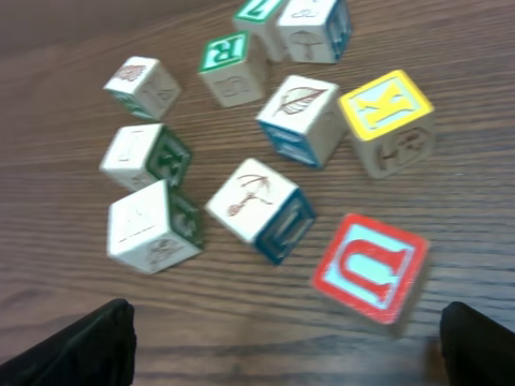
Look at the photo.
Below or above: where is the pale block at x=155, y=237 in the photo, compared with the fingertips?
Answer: Above.
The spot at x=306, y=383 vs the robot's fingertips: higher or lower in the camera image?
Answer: Lower.
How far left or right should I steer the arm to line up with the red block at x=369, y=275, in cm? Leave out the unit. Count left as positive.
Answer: -2
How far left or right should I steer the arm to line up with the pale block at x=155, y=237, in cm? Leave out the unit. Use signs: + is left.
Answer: 6
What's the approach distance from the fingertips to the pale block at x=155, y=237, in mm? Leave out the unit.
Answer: 56
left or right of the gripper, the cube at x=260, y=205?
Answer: left
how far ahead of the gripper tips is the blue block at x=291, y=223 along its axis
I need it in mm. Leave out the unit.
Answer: 58
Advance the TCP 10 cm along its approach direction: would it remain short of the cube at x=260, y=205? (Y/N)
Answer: N.
